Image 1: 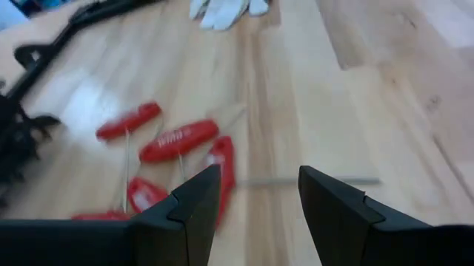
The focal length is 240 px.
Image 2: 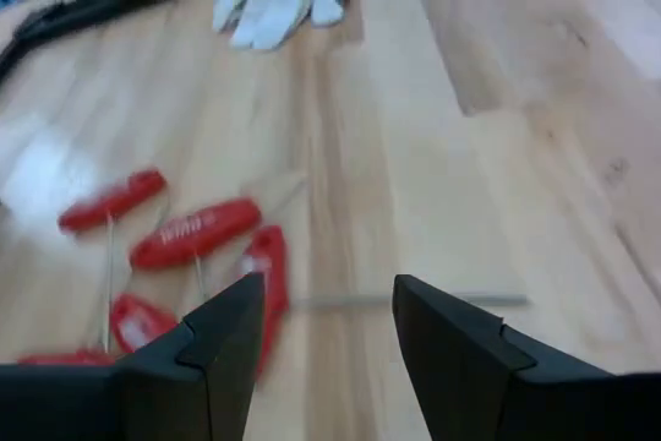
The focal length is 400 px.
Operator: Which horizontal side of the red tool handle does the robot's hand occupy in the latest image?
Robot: right
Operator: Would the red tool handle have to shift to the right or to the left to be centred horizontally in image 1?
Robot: right
